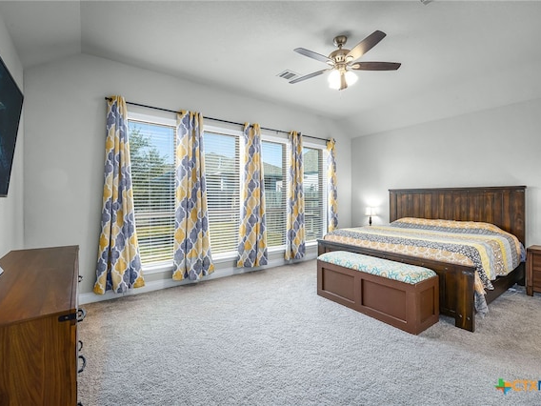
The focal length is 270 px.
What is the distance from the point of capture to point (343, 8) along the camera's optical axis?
2.55 meters

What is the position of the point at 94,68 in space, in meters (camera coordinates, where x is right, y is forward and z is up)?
(-2.18, 3.42, 1.68)

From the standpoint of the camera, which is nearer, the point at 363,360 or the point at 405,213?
the point at 363,360

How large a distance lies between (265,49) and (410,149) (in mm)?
3731

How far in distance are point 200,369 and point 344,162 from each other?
5362 millimetres

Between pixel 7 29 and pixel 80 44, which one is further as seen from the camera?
pixel 80 44

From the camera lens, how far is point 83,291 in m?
3.35

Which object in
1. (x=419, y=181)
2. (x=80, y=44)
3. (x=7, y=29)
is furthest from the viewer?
(x=419, y=181)

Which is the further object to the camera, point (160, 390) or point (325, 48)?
point (325, 48)

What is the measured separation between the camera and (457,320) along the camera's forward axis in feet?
8.77

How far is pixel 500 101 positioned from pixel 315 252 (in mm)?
4048

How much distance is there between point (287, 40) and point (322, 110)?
259cm

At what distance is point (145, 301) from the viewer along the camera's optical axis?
3418mm

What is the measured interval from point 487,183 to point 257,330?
14.6 ft

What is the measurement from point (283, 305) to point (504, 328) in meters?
2.21

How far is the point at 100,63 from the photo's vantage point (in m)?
3.45

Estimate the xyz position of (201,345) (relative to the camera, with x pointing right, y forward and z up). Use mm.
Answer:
(-606, 2410, -1250)

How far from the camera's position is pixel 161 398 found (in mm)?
1777

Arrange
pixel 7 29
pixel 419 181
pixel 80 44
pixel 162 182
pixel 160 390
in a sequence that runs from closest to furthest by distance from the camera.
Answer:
pixel 160 390 < pixel 7 29 < pixel 80 44 < pixel 162 182 < pixel 419 181

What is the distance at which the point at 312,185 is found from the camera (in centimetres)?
595

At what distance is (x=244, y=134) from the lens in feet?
15.3

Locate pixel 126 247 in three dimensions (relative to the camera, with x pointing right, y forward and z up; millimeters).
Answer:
(-1818, 3462, -558)

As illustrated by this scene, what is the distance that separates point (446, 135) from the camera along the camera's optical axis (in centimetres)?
499
